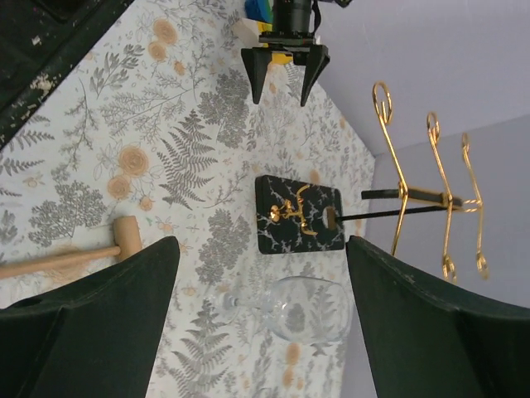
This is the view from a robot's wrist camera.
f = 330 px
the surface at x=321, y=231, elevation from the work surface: 2 cm
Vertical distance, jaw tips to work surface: 30 cm
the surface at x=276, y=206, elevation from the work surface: 2 cm
